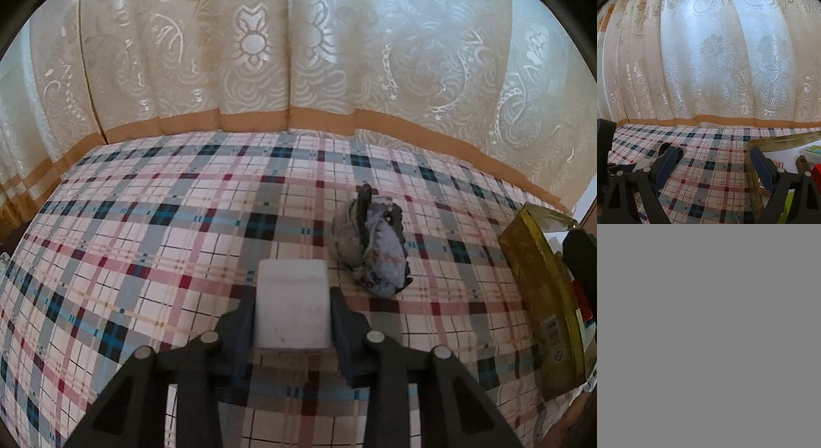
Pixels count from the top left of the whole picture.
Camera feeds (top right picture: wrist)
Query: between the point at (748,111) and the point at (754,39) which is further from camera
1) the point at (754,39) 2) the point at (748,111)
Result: 2) the point at (748,111)
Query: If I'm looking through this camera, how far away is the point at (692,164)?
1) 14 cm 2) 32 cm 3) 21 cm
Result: 3) 21 cm
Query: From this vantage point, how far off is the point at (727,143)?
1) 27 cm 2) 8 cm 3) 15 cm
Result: 1) 27 cm
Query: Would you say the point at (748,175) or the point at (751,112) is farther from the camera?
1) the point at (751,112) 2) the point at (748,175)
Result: 1) the point at (751,112)
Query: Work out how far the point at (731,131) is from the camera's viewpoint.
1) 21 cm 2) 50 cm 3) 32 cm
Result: 3) 32 cm
